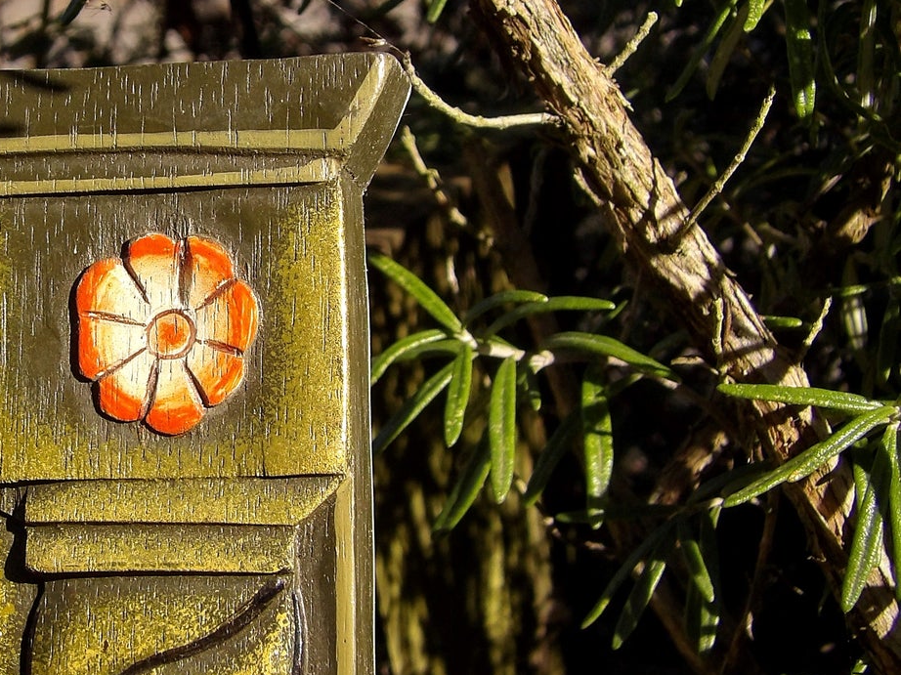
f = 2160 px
Tell me how far it is between the carved rosette medallion near (163, 329) and the spot at pixel (309, 599). Use mm.
The distance is about 51 mm.
The carved rosette medallion near (163, 329) — depth? Use mm.
Looks like 362 mm.
How far does the spot at pixel (217, 159) sit from the spot at pixel (15, 228)? Use mm.
I'd say 37 mm.
What's the z-distance of the spot at pixel (242, 553) from the camera? Use mm.
The camera is 361 mm from the spot at pixel (242, 553).
Give the depth of the spot at pixel (309, 599) relative to the camera. Use mm.
That's 362 mm.
At what distance from the camera does the spot at pixel (15, 228) appear? Use mm.
Roughly 369 mm.
Please report the distance between the lens and the spot at pixel (217, 159). Use mm.
That's 363 mm.
